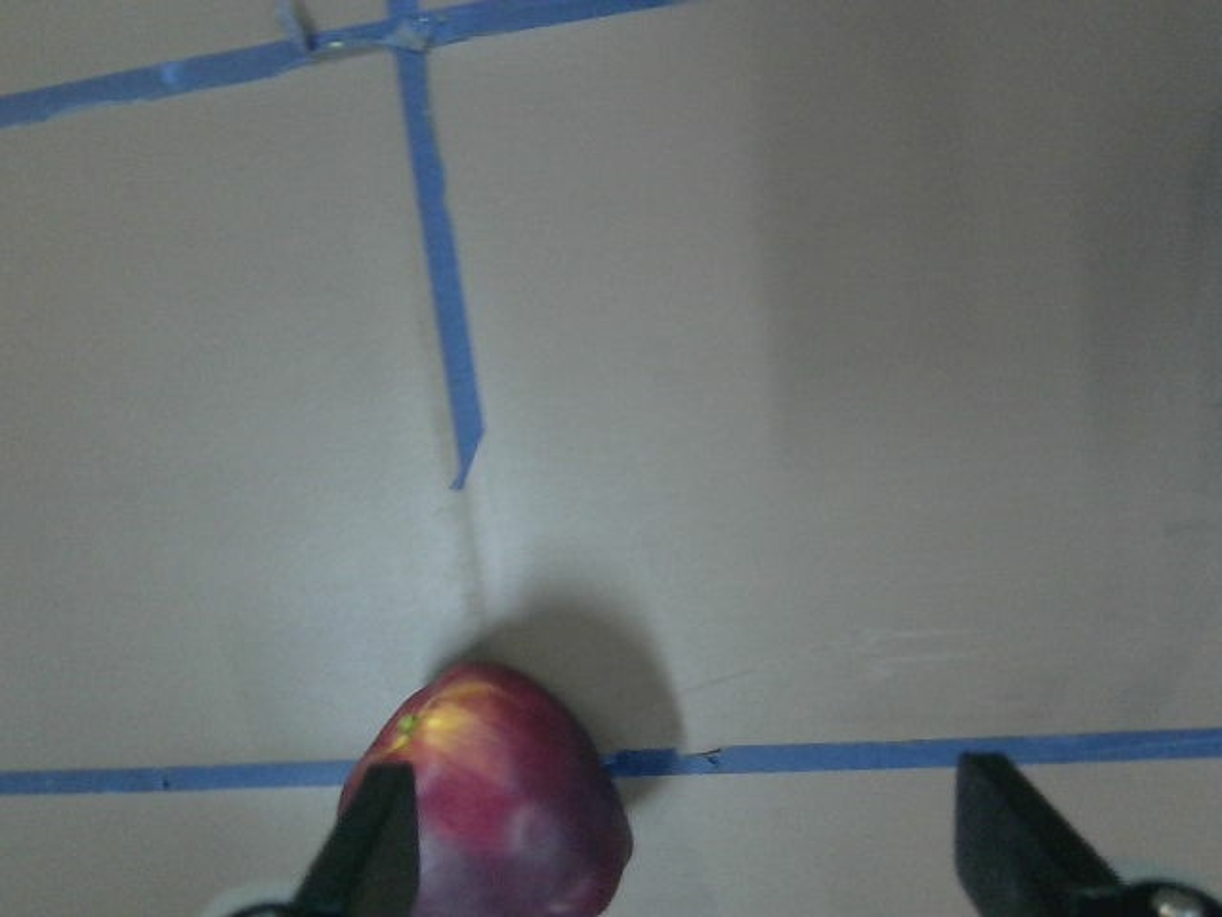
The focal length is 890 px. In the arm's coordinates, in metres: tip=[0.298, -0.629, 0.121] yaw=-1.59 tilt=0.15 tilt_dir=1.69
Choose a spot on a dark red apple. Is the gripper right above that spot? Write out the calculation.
Dark red apple: pixel (524, 822)
Going straight down, the gripper lands at: (709, 590)
Error right in the image ~ -0.054 m
Error up in the image ~ -0.063 m
Image right, in the arm's axes = (cos(yaw), sin(yaw)) = (cos(-1.59), sin(-1.59)) = (-0.019, -1.000)
Image up, in the arm's axes = (-sin(yaw), cos(yaw)) = (1.000, -0.019)
Move = error right * image right + error up * image up = -0.054 * (-0.019, -1.000) + (-0.063) * (1.000, -0.019) = (-0.062, 0.055) m
Goal = tip + move = (0.298, -0.629) + (-0.062, 0.055) = (0.236, -0.574) m
Length of the move = sqrt((-0.062)**2 + 0.055**2) = 0.083 m
Lined up (within 0.02 m)? 0.083 >= 0.02, so no
